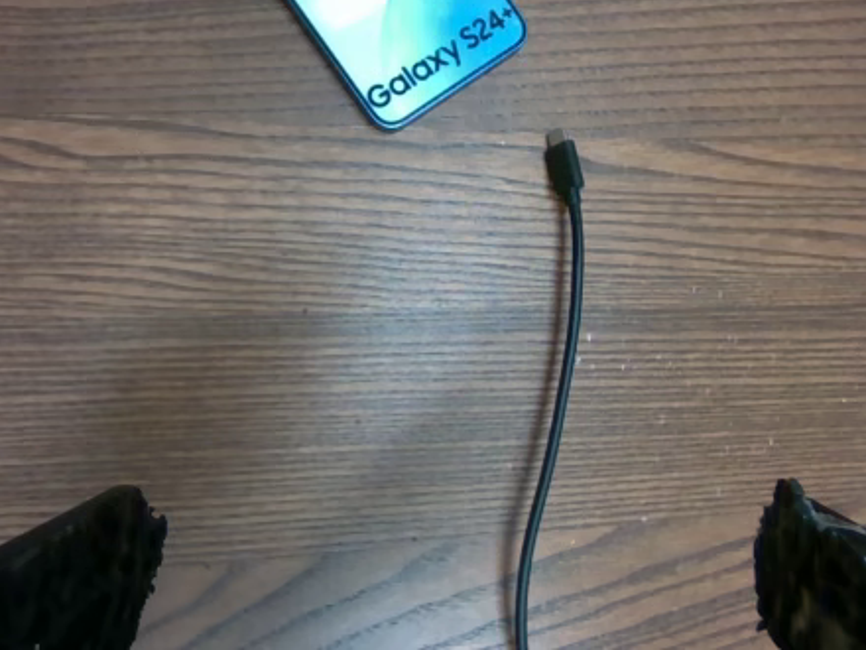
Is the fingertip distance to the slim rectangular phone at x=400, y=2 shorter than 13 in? yes
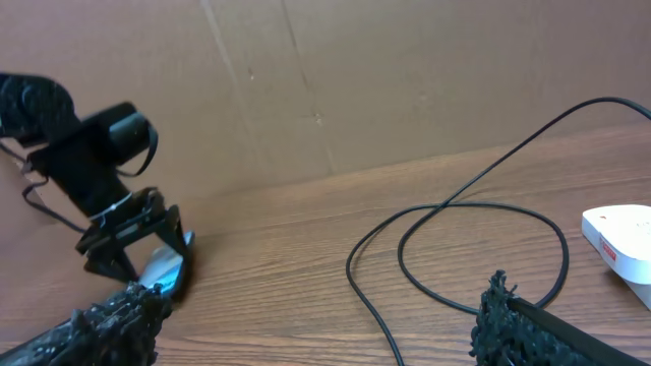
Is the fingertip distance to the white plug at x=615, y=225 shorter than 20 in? yes
